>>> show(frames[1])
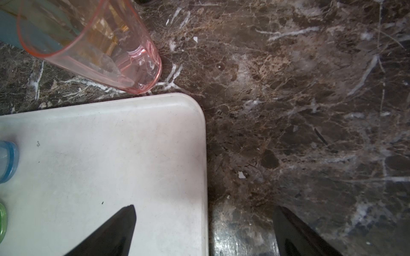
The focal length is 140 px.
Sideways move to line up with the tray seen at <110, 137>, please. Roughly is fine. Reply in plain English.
Maybe 118 mm left.
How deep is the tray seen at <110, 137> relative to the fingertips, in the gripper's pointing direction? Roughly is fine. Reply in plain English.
About 96 mm along the axis.
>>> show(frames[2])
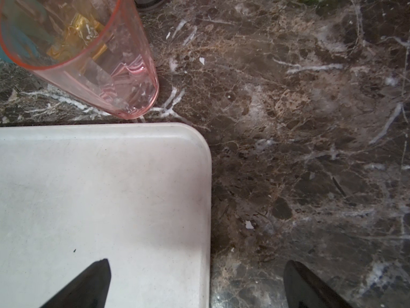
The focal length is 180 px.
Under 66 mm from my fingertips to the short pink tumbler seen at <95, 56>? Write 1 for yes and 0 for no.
0
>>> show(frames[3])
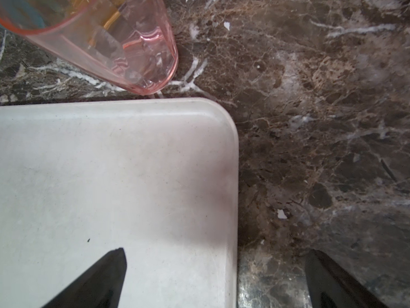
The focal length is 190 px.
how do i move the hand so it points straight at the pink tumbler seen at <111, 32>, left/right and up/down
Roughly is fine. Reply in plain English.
Adjust 55 mm left and 97 mm up.
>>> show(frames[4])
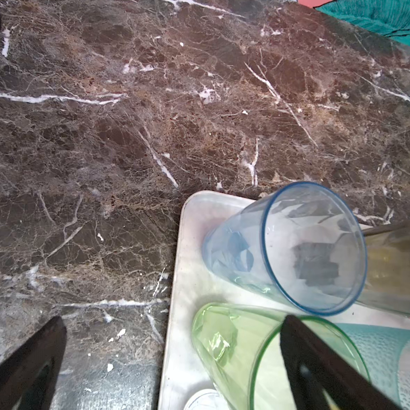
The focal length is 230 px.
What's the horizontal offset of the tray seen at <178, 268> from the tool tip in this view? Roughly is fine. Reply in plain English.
Something like 8 mm right.
